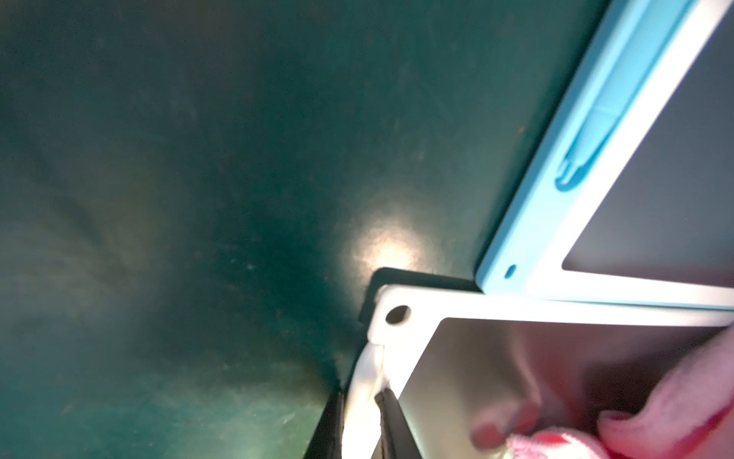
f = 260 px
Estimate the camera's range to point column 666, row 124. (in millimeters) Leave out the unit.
64
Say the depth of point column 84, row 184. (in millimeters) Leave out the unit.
47
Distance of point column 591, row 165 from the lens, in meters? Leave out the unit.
0.07
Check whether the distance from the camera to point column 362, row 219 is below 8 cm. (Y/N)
Y
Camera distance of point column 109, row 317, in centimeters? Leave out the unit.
6
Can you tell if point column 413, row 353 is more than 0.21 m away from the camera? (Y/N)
N
